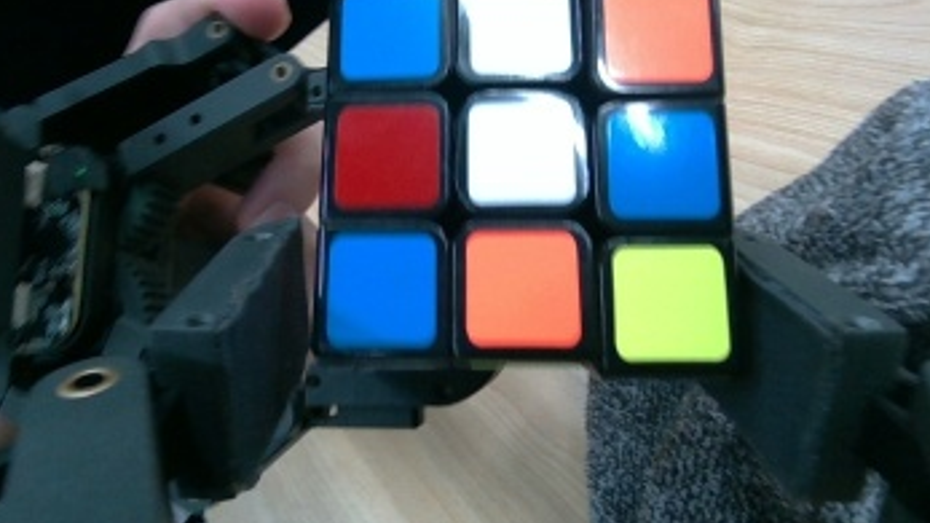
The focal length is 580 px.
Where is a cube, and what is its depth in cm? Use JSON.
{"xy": [523, 167], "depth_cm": 7.8}
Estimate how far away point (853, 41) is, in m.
0.239
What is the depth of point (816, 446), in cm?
6.6
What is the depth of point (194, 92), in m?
0.144
